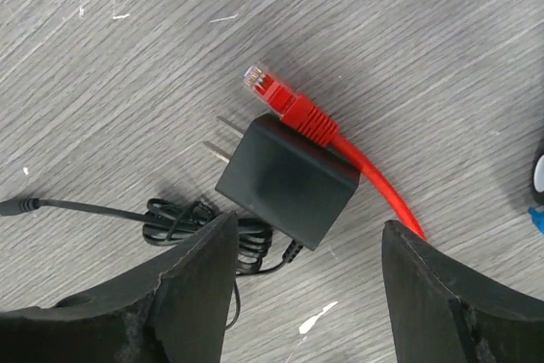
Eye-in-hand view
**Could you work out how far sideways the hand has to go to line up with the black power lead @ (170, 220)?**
left 6.4 centimetres

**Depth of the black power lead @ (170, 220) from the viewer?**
~19.5 centimetres

